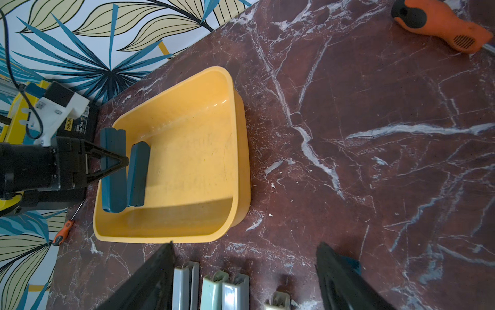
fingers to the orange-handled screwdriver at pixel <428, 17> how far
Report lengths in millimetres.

303 mm

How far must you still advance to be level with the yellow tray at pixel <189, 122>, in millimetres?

311 mm

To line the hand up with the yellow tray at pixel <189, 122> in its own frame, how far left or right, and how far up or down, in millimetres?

122 mm to the left, 29 mm down

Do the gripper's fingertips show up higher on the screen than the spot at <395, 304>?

yes

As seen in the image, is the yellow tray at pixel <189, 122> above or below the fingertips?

above

